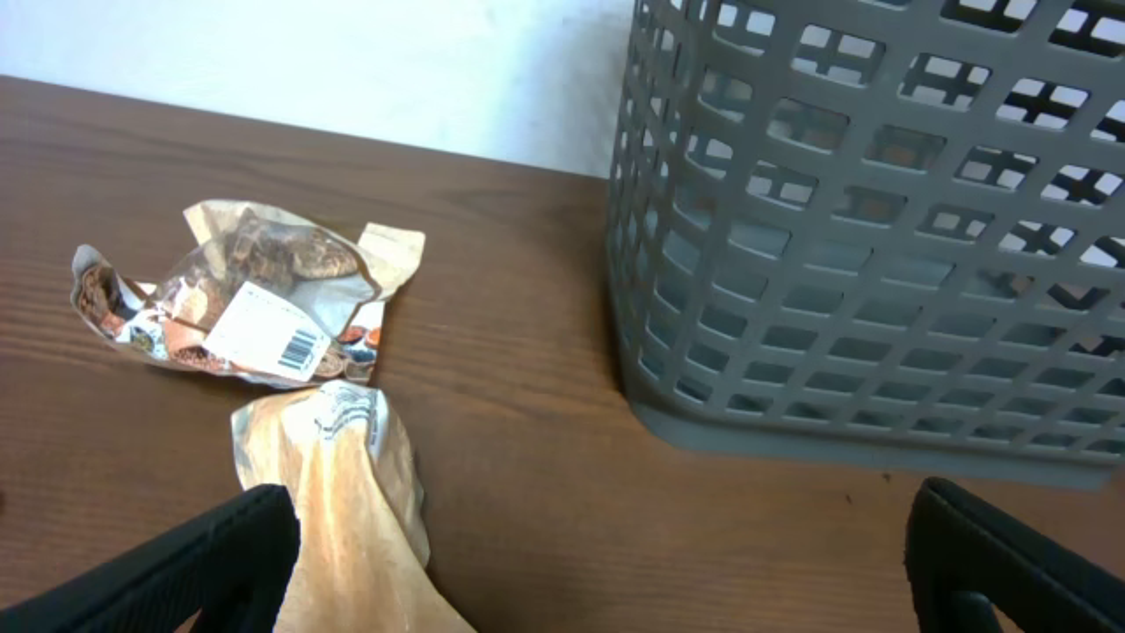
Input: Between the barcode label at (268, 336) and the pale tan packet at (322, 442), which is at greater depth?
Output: the barcode label
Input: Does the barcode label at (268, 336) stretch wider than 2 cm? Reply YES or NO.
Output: YES
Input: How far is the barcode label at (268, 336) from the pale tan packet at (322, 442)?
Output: 3.4 in
